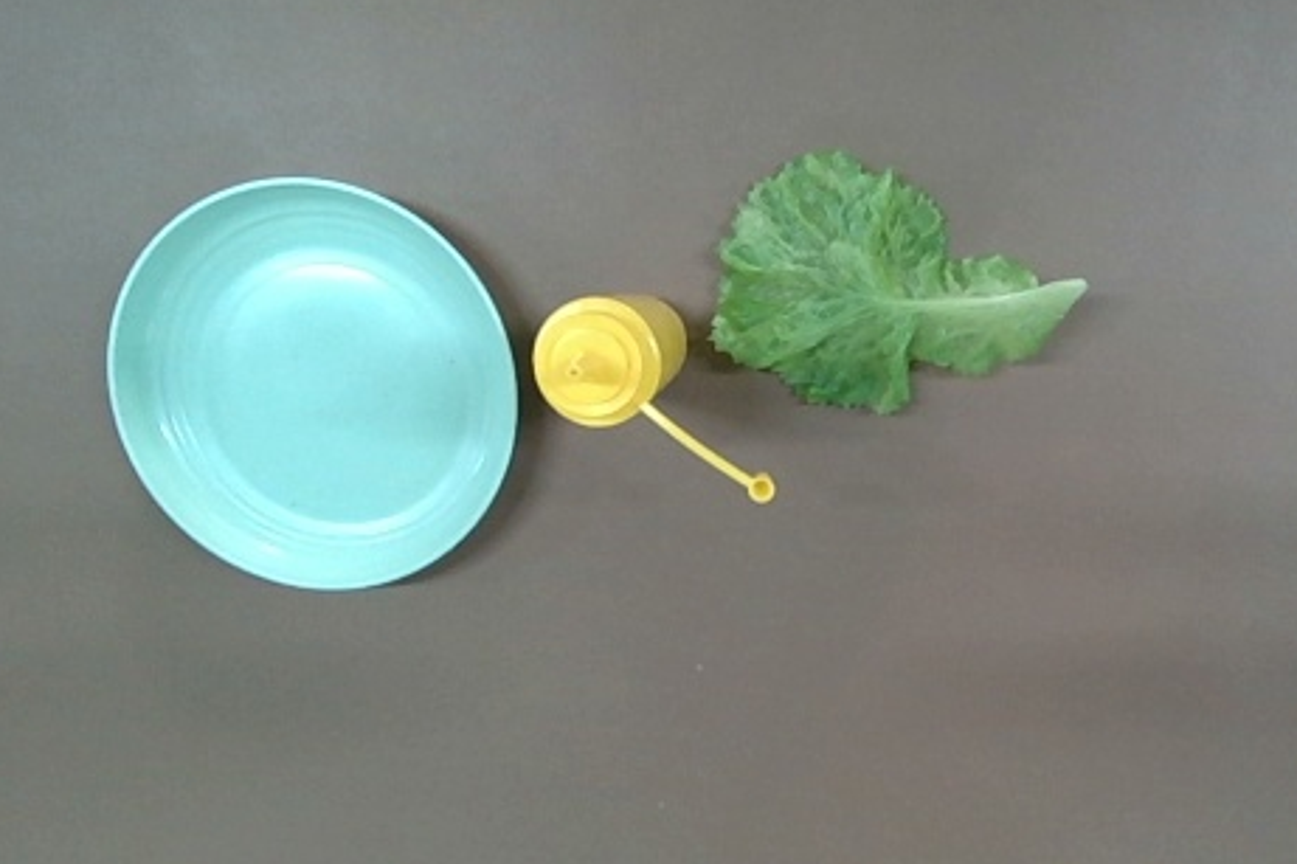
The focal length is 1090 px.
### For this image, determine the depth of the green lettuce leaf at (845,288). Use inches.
approximately 20.4 inches

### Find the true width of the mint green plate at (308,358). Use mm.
approximately 198 millimeters

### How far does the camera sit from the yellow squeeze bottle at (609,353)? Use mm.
approximately 395 millimeters

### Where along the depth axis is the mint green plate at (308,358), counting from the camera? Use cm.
approximately 53.9 centimeters

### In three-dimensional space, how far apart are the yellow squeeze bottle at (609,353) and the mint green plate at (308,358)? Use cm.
approximately 22.8 centimeters

